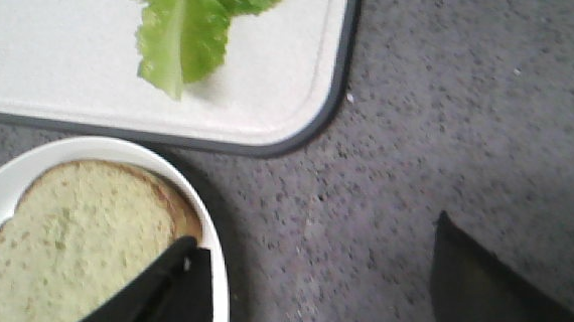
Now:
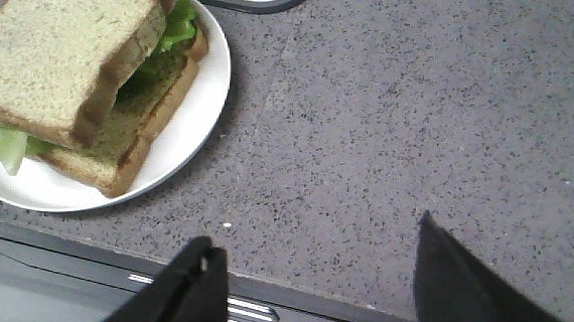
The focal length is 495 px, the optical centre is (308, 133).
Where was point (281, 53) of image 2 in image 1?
[303, 227]
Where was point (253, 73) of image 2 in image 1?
[266, 267]
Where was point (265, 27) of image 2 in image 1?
[276, 181]
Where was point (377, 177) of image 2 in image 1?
out of view
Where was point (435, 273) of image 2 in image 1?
on the gripper
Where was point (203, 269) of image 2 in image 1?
on the gripper
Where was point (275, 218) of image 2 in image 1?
out of view
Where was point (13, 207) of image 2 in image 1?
out of view
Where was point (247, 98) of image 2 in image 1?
[261, 312]
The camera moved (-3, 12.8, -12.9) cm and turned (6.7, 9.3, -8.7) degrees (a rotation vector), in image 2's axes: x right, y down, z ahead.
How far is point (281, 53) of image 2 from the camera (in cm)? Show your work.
Same point in image 1: (303, 227)
Lens distortion: small
Corrected for the turn = (303, 227) rotated by (-6.7, -9.3, 8.7) degrees = (201, 283)
Shift in y = 283 − 53 = 230 px
Pixels from centre = 283 − 133 = 150 px
Depth = (focal length × move down − pixels from centre × move ahead) / shift = (495 × 12.8 − 150 × (-12.9)) / 230 = (6336 − (-1935)) / 230 = 8271 / 230 = 36.0 cm
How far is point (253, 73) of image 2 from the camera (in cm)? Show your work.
Same point in image 1: (266, 267)
Lens distortion: small
Corrected for the turn = (266, 267) rotated by (-6.7, -9.3, 8.7) degrees = (154, 322)
Shift in y = 322 − 73 = 249 px
Pixels from centre = 322 − 133 = 189 px
Depth = (focal length × move down − pixels from centre × move ahead) / shift = (495 × 12.8 − 189 × (-12.9)) / 249 = (6336 − (-2438.1)) / 249 = 8774.1 / 249 = 35.2 cm
